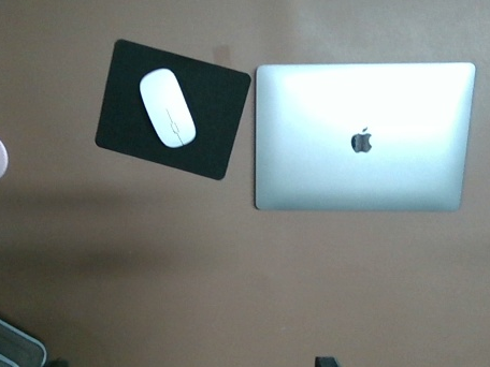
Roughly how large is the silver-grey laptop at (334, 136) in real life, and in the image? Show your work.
Physical size ≈ 30.0 cm
Endpoints: (256, 136), (466, 136)
Apparent size = 466 - 256 = 210 px
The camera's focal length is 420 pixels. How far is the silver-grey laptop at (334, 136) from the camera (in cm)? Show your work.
Distance = focal length × physical size / apparent size = 420 × 30.0 / 210 = 60.0 cm
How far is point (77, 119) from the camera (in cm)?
63.3
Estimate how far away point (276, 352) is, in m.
0.692
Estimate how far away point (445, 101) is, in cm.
58.3
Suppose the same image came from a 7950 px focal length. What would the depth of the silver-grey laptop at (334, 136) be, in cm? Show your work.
Distance = focal length × physical size / apparent size = 7950 × 30.0 / 210 = 1135.7 cm
